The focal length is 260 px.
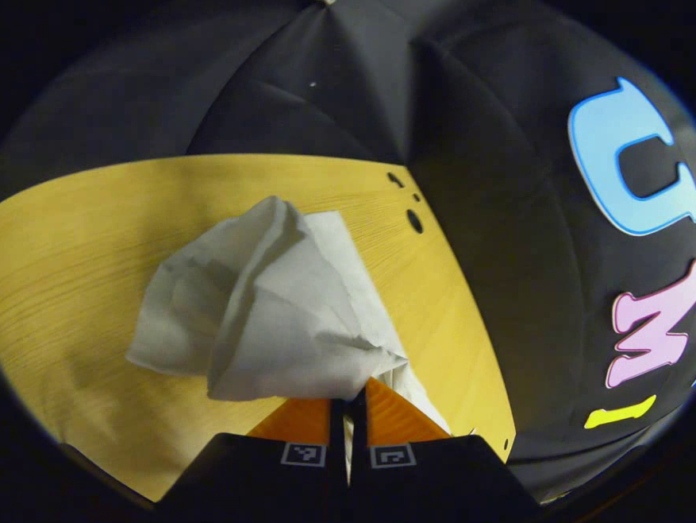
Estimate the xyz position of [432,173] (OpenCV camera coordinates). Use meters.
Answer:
(0.176, -0.210, 0.484)

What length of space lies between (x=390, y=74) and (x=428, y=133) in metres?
0.163

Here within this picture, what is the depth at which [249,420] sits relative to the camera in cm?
11.7

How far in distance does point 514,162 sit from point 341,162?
0.303 metres

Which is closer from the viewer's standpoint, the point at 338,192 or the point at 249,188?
the point at 249,188

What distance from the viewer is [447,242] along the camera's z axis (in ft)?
1.710

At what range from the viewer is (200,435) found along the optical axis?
9.0 centimetres

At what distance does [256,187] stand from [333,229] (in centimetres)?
8.9

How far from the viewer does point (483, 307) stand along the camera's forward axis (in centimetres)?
49.6

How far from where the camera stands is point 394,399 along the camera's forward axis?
100mm

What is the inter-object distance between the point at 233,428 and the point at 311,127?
548 millimetres

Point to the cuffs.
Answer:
(274,317)

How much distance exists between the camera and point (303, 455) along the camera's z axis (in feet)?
0.164

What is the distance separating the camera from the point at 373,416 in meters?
0.085

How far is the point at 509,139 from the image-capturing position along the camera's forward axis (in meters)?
0.333

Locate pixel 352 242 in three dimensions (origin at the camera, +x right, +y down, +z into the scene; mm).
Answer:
(5, -22, 267)

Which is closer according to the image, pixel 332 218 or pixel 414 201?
pixel 332 218

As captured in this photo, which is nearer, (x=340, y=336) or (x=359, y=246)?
(x=340, y=336)
